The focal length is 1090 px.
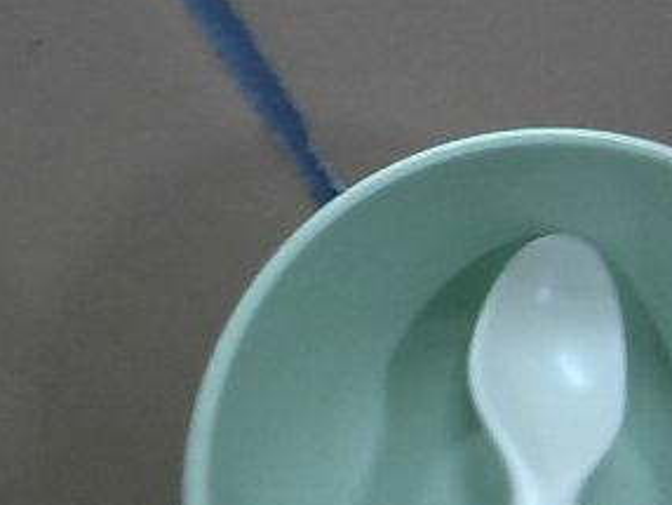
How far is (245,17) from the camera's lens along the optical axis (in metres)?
0.25

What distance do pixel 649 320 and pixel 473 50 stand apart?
0.241 feet

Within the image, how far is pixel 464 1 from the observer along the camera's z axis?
0.26m

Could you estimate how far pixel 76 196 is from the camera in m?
0.24

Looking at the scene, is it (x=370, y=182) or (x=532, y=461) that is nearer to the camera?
(x=370, y=182)

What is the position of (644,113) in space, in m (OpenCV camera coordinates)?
(0.073, -0.033, 0.262)

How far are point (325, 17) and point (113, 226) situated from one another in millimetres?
69

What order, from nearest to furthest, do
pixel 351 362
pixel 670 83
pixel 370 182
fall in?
1. pixel 370 182
2. pixel 351 362
3. pixel 670 83

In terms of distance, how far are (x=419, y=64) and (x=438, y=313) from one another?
0.06 m

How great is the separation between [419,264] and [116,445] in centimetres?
7.9

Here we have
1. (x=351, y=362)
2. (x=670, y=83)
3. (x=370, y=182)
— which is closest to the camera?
(x=370, y=182)

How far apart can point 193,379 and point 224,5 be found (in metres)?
0.09

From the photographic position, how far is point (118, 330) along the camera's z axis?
24.5cm

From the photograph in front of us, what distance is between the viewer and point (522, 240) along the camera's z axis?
0.24 m

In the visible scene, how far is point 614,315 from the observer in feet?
0.81

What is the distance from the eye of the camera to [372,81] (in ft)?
0.83

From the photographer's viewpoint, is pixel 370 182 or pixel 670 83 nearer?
pixel 370 182

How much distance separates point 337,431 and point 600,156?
8.1 centimetres

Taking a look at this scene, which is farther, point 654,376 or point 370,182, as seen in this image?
point 654,376

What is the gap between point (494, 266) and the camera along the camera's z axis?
245 millimetres

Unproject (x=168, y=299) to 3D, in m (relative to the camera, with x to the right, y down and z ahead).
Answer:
(-0.038, 0.011, 0.247)

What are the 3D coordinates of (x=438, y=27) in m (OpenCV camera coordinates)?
(0.024, -0.053, 0.256)

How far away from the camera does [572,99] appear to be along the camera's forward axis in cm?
26.0
